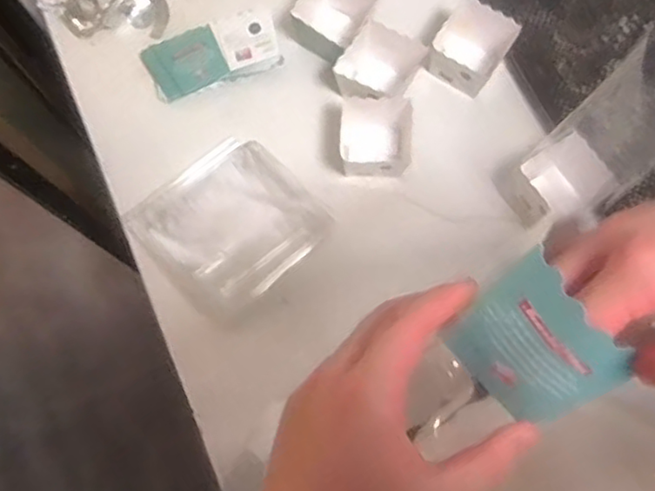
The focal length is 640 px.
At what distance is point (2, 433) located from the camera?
1.68 meters

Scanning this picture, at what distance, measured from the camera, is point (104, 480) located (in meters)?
1.65

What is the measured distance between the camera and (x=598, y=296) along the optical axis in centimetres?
29.2

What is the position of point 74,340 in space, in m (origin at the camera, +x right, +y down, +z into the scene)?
(-0.704, 0.265, 1.775)

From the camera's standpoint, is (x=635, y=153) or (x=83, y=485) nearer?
(x=635, y=153)

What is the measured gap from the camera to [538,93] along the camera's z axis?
93.2 cm

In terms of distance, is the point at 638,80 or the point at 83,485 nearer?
the point at 638,80

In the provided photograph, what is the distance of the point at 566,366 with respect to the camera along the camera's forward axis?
314mm

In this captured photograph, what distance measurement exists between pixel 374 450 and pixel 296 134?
67.3 centimetres

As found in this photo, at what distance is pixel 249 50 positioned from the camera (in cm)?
92.4

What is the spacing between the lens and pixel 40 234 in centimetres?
184.3

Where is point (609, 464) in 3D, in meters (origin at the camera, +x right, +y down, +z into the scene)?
(0.152, 0.118, 0.337)

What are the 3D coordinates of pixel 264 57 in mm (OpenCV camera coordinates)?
(-88, -264, 930)

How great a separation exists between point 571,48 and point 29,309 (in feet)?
5.00

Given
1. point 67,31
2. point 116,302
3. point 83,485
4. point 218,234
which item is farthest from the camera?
point 116,302

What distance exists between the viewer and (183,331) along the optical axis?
0.84 metres

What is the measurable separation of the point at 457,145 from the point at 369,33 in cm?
19.4

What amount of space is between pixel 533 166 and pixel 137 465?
1311 mm

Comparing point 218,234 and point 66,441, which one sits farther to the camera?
point 66,441

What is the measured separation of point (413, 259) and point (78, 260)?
4.159 feet

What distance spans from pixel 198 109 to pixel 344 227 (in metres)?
0.27

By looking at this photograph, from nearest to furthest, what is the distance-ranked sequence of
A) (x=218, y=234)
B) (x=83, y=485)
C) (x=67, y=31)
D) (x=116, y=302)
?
1. (x=218, y=234)
2. (x=67, y=31)
3. (x=83, y=485)
4. (x=116, y=302)

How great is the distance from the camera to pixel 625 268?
0.29m
